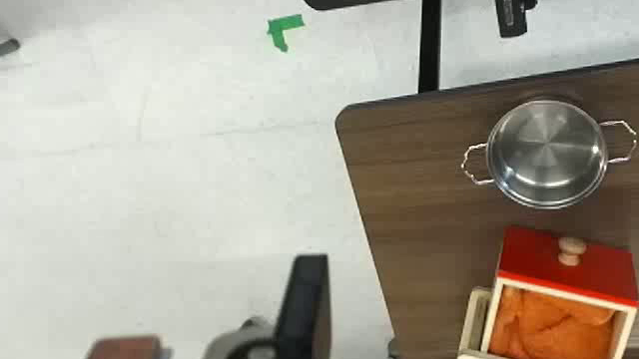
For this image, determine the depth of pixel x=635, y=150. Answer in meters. 0.6
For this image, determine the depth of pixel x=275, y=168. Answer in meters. 1.7
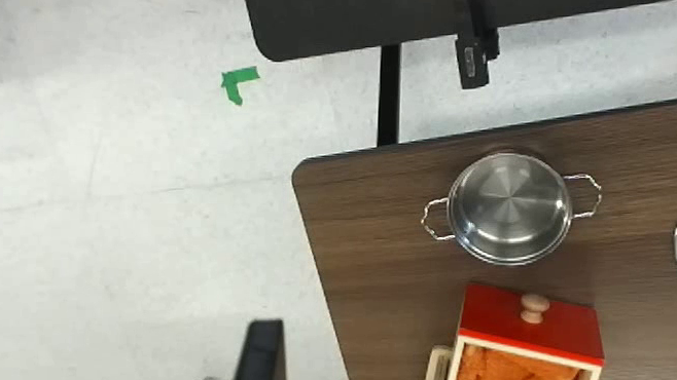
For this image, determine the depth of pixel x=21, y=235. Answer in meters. 1.9
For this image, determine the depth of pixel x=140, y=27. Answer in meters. 1.6
